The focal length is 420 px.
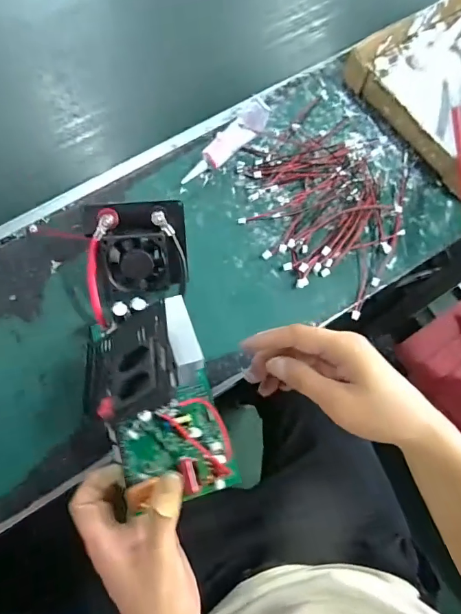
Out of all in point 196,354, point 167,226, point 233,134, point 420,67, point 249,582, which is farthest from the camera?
point 420,67

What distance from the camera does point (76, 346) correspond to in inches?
16.31

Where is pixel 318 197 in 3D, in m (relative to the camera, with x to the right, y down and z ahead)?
(0.098, -0.124, 0.492)

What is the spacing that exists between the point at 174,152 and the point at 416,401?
36.9 cm

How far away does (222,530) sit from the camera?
482 mm

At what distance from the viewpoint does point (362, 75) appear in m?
0.530

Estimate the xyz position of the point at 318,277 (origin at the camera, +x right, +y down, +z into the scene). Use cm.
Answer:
(9.2, -3.0, 45.7)

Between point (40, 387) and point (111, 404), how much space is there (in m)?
0.124

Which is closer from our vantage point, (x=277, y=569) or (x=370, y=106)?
(x=277, y=569)

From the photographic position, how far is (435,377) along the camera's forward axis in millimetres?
932

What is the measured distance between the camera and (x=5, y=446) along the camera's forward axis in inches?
15.20

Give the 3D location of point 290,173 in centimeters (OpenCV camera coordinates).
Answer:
(6.7, -15.3, 49.6)

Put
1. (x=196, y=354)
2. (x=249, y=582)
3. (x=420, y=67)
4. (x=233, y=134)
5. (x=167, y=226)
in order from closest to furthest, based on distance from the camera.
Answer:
(x=196, y=354) → (x=167, y=226) → (x=249, y=582) → (x=233, y=134) → (x=420, y=67)

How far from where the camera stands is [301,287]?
44.8cm

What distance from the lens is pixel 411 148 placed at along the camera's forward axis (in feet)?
1.729

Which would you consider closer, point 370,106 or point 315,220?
point 315,220

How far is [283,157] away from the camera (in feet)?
1.645

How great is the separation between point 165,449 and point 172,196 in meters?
0.280

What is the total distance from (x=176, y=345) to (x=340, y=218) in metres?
0.246

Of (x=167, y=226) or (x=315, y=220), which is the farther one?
(x=315, y=220)

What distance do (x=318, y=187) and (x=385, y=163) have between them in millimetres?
91

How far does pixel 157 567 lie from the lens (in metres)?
0.280

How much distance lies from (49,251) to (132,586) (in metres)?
0.338
